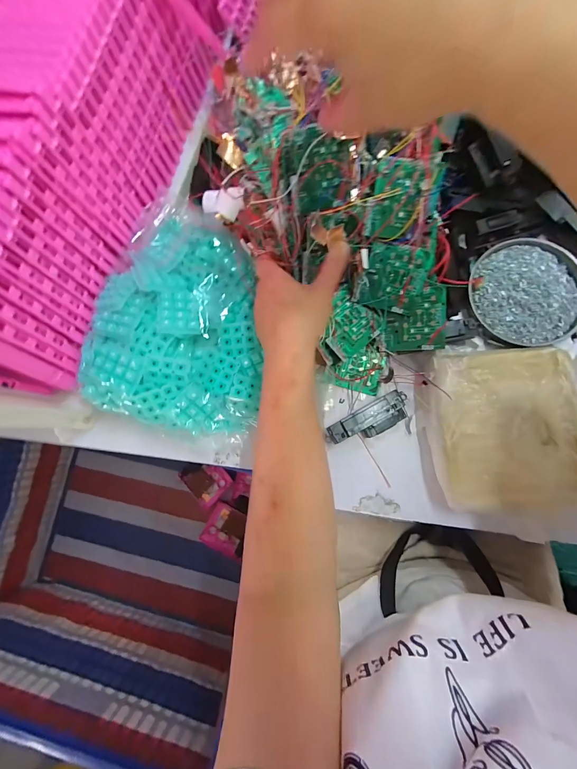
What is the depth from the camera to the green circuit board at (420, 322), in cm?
37.6
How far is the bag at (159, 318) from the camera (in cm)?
39.1
